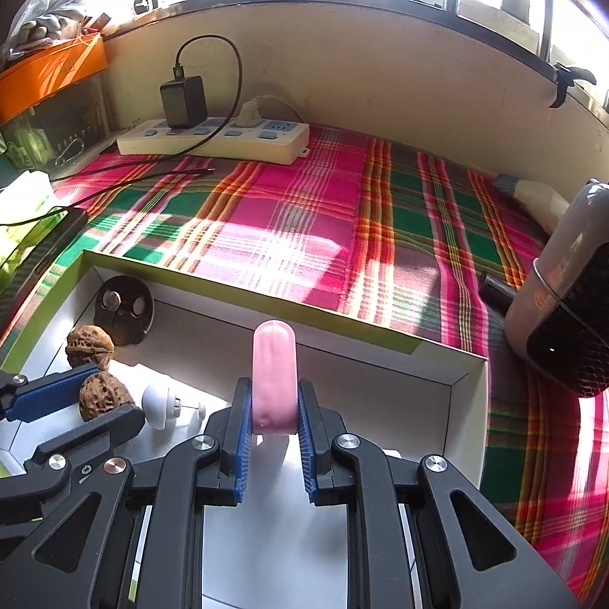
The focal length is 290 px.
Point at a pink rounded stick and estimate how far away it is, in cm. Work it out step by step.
Position in the image: (274, 347)
Endpoints: (274, 320), (274, 433)
Size in pixels = 433 - 320 = 113 px
Physical size ≈ 4.6 cm
Depth = focal length × physical size / size in pixels = 290 × 4.6 / 113 = 11.8 cm
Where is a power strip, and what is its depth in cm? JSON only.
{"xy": [279, 142], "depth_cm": 25.3}
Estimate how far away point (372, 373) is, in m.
0.143
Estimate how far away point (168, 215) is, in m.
0.226
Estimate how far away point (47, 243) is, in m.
0.206
